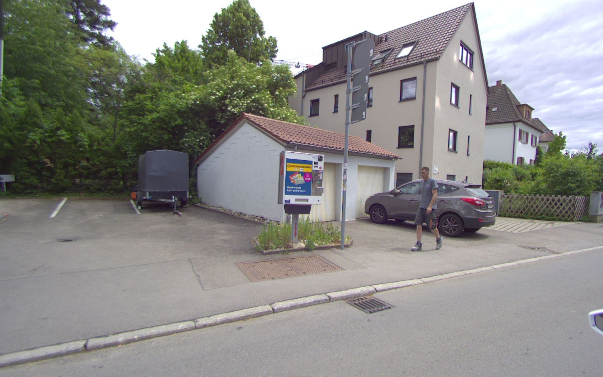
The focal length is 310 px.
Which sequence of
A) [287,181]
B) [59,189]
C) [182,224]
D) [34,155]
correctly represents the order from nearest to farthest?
1. [287,181]
2. [182,224]
3. [34,155]
4. [59,189]

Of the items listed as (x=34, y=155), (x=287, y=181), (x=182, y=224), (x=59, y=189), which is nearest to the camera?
(x=287, y=181)

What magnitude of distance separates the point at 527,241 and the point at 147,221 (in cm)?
1104

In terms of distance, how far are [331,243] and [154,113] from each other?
10250mm

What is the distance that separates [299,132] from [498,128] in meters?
31.9

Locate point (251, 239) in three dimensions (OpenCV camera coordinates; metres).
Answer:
(-1.17, 1.04, 6.90)

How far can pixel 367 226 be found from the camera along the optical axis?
1013 cm

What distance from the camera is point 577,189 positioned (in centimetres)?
1417

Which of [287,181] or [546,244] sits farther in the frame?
[546,244]

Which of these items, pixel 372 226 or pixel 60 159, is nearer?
pixel 372 226

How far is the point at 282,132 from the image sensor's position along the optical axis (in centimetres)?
984

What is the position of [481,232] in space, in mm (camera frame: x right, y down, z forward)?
(5794, 1308, 10093)

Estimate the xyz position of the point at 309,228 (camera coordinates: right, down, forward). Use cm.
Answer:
(15, 94, 790)

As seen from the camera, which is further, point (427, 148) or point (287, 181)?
point (427, 148)

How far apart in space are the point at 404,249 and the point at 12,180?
15.3 m

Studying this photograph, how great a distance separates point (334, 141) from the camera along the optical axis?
1155 centimetres

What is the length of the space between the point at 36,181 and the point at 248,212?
9.12 metres

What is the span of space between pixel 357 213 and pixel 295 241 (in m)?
6.48

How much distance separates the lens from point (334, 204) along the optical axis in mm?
11465

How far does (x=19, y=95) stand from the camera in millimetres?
13972

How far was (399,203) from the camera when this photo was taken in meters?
10.7

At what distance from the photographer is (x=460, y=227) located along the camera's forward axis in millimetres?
9301

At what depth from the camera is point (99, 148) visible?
1317cm
